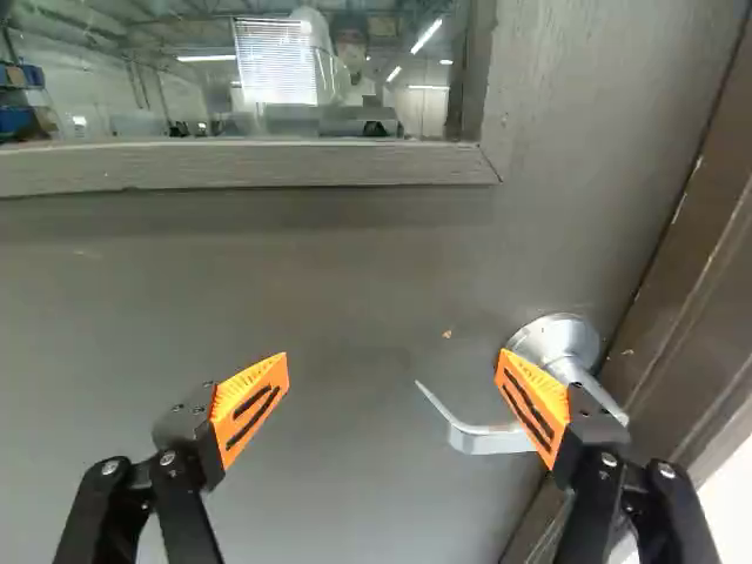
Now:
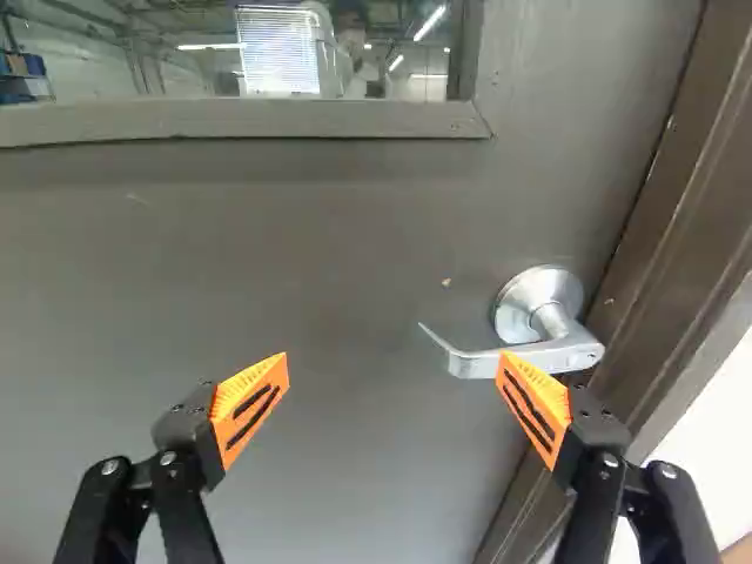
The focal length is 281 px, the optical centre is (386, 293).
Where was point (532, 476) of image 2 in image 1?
[542, 527]
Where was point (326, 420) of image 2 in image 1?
[316, 476]
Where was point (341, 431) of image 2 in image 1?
[333, 487]
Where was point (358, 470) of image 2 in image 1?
[353, 524]
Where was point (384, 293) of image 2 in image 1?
[379, 346]
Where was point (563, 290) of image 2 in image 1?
[578, 343]
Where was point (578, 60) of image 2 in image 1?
[598, 97]
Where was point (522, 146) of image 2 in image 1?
[533, 190]
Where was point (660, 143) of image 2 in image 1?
[687, 186]
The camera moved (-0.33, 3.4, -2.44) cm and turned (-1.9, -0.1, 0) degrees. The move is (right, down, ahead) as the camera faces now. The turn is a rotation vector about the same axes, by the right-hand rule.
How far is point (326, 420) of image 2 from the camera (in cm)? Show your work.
In image 1: (316, 476)
Lens distortion: small
With the camera's turn undone = (316, 476) rotated by (1.9, 0.1, 0) degrees = (318, 463)
Disparity in y = 463 - 420 = 43 px
Pixels from centre = 463 - 293 = 170 px
Depth = (focal length * move down - pixels from centre * move ahead) / disparity = (281 * 3.4 - 170 * (-2.44)) / 43 = (955.4 - (-414.8)) / 43 = 1370.2 / 43 = 31.9 cm
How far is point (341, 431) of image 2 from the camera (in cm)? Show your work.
In image 1: (333, 487)
Lens distortion: small
With the camera's turn undone = (333, 487) rotated by (1.9, 0.1, 0) degrees = (335, 473)
Disparity in y = 473 - 431 = 42 px
Pixels from centre = 473 - 293 = 180 px
Depth = (focal length * move down - pixels from centre * move ahead) / disparity = (281 * 3.4 - 180 * (-2.44)) / 42 = (955.4 - (-439.2)) / 42 = 1394.6 / 42 = 33.2 cm
